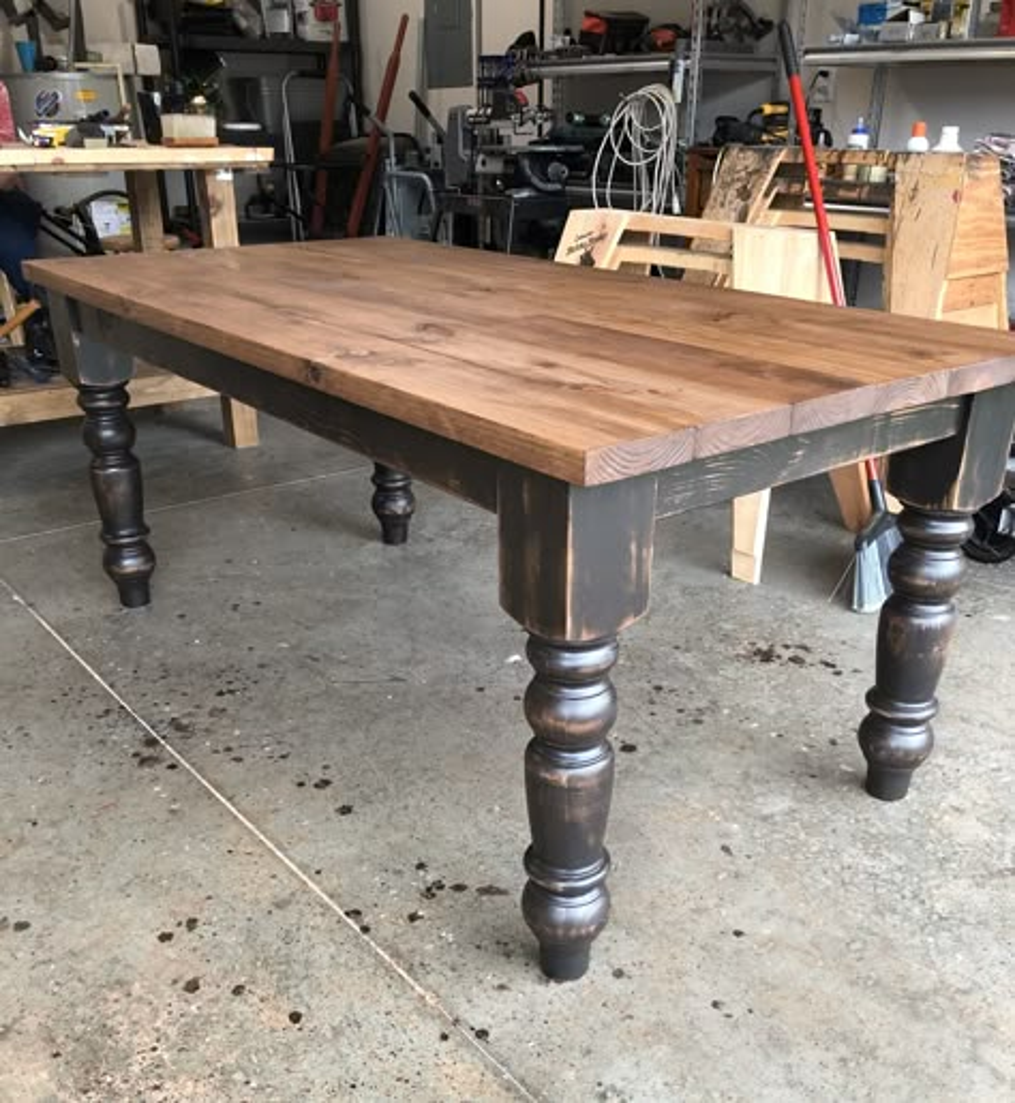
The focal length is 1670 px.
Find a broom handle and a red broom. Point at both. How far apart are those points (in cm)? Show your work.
Broom handle: pixel (823, 213), depth: about 380.5 cm
Red broom: pixel (883, 521), depth: about 367.4 cm
Difference in the image plane: about 71.3 cm
Depth difference = 380.5 - 367.4 = 13.1 cm
Distance = sqrt(difference in the image plane^2 + depth difference^2) = sqrt(71.3^2 + 13.1^2) = 72.5 cm
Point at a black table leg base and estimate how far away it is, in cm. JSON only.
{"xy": [570, 799], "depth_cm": 241.6}
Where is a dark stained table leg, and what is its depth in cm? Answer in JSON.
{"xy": [572, 684], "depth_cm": 235.3}
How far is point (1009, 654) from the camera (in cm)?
348.1
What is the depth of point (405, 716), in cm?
323.0
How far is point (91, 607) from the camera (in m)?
3.694
